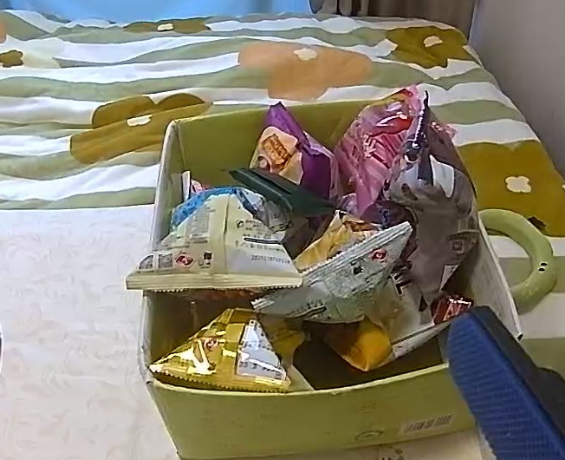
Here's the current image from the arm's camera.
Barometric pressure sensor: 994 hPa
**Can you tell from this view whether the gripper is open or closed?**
No, only one blue part that may belong to the gripper is visible at the edge, so it isn't clear whether it is open or closed.

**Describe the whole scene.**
An open green box full of colorful packets sits on a pale surface. Behind it is a green-and-white striped fabric with large flowers, and a green ring-shaped object lies to the right of the box. A blue object reaches in from the lower right.

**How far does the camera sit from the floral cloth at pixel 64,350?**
46.8 cm

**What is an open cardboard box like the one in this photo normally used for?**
It is normally used for holding and storing things.

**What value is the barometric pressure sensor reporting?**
The barometric pressure sensor is reporting 994 hPa.

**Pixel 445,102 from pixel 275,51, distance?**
40.4 cm

